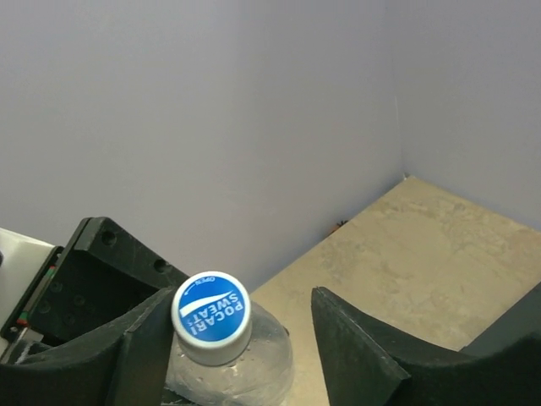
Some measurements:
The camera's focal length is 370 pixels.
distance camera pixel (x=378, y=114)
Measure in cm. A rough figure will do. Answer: 80 centimeters.
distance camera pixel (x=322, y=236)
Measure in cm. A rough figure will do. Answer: 87 centimeters.
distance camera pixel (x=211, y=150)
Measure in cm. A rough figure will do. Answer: 64 centimeters.
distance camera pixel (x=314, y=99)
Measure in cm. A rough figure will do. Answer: 71 centimeters.
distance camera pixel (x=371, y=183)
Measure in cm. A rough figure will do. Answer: 88 centimeters.
